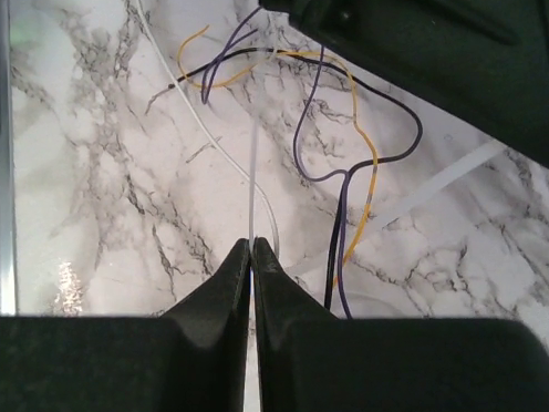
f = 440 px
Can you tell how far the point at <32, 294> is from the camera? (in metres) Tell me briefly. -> Estimated at 0.235 meters.
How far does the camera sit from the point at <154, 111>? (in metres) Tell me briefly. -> It's roughly 0.291 meters from the lens.
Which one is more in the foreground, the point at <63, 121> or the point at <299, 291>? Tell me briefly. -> The point at <299, 291> is nearer the lens.
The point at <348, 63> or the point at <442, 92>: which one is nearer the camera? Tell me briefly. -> Going with the point at <442, 92>.
